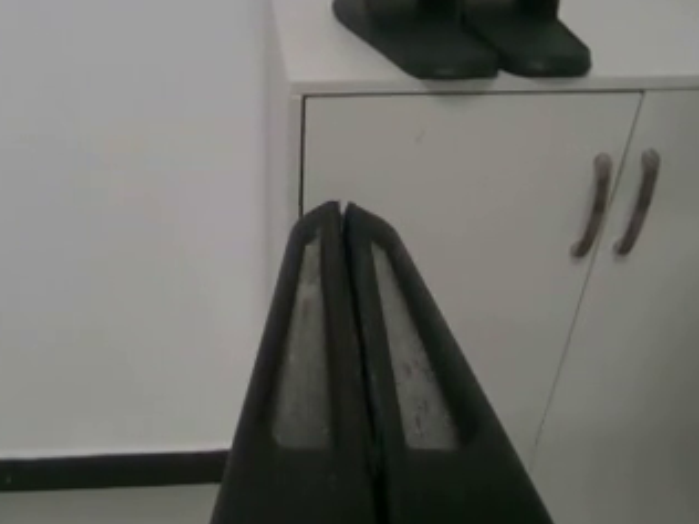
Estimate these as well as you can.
Measured from the camera, pixel (129, 74) sits behind pixel (655, 173) by 16.2 cm.
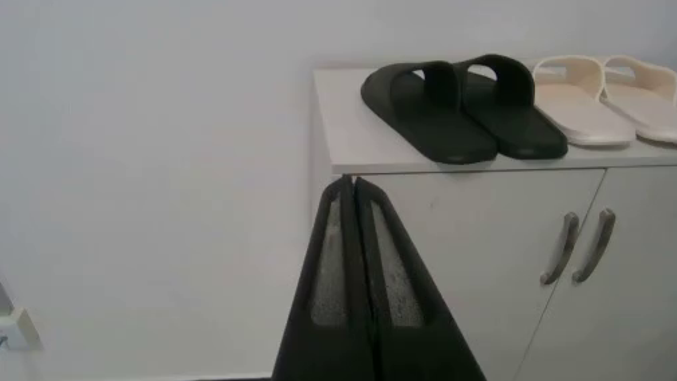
Measured from the camera, pixel (144, 180) sits behind pixel (491, 195) by 24.2 cm.
